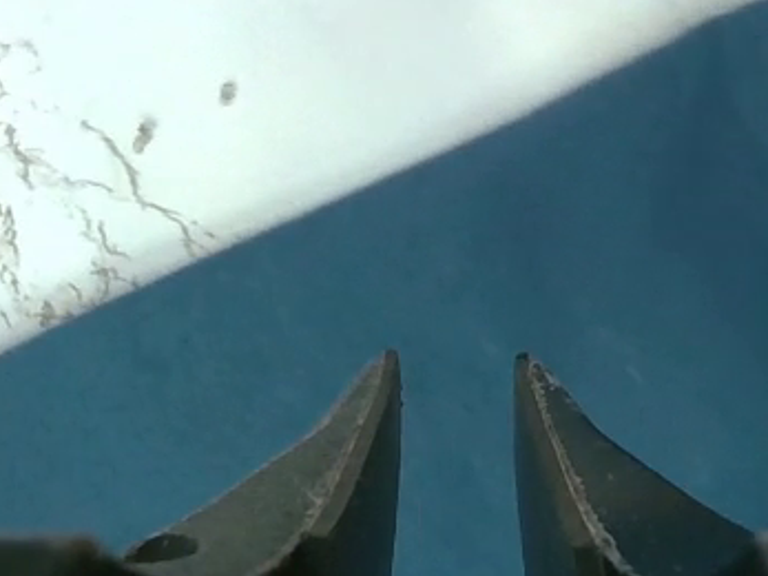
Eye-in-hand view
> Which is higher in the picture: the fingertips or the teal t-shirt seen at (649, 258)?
the teal t-shirt seen at (649, 258)
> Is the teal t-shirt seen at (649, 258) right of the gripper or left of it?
right
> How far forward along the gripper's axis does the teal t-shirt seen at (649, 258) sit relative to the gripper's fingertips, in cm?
about 5.8 cm
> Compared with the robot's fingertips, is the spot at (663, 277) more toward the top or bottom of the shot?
top
